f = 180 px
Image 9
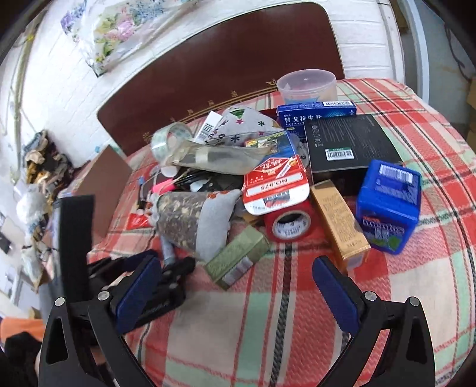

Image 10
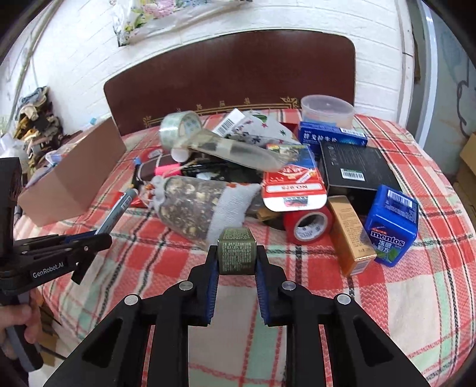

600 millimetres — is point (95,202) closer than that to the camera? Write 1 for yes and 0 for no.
1
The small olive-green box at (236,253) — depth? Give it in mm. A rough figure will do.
107
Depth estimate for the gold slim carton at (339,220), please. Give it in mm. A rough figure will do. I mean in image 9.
129
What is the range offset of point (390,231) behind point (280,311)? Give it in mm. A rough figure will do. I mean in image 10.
49
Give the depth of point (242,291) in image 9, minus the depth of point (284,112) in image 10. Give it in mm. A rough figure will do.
-262
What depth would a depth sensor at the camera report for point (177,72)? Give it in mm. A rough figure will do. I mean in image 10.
425
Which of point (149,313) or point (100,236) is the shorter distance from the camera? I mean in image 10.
point (149,313)
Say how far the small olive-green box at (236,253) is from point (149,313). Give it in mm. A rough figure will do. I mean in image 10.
61
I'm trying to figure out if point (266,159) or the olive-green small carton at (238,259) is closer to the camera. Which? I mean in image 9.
olive-green small carton at (238,259)
